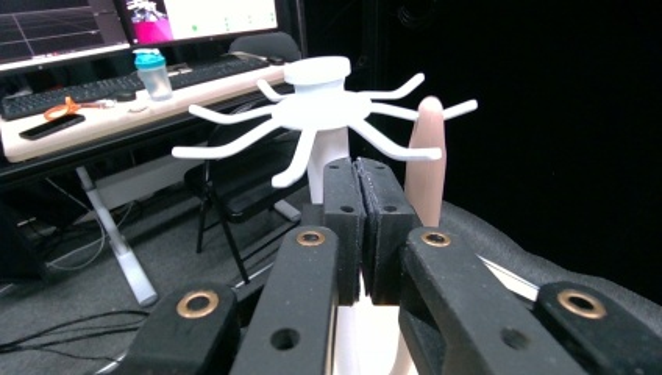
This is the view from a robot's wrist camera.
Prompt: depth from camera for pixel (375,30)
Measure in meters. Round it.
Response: Roughly 1.27 m.

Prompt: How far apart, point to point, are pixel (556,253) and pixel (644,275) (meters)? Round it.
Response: Roughly 0.24 m.

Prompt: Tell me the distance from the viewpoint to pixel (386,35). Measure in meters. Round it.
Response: Roughly 1.31 m.

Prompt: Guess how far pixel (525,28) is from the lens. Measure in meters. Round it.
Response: Roughly 1.00 m.

